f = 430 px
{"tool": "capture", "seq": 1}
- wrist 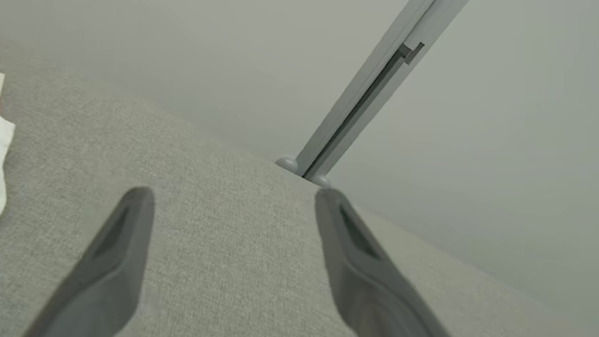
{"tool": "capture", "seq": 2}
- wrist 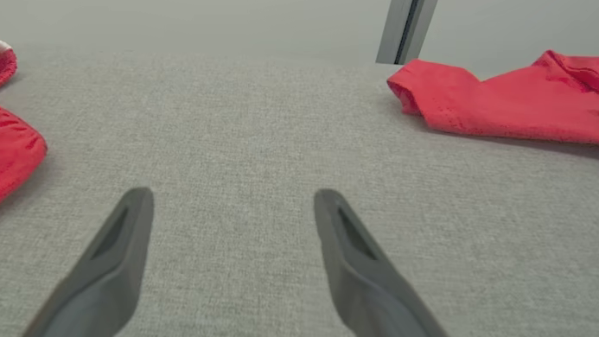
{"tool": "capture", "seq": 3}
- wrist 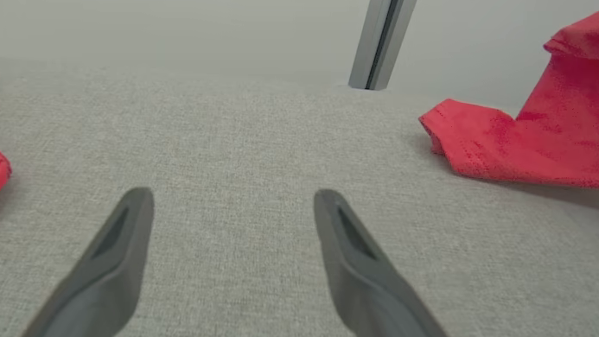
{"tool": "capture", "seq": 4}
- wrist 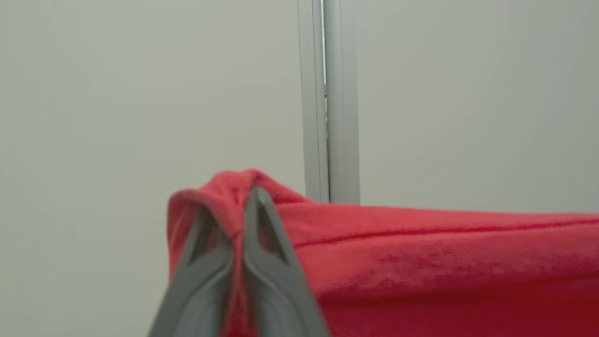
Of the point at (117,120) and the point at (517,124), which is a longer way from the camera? The point at (517,124).
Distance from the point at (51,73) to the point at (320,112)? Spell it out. Thirteen inches.
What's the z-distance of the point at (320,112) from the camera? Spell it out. Twenty-two inches.
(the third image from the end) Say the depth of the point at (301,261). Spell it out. Seven inches.
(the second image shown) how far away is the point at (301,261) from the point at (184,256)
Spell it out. Two inches.
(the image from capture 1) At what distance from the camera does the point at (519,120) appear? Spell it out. Twenty-eight inches.
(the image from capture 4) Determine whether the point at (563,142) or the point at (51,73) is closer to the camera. The point at (51,73).
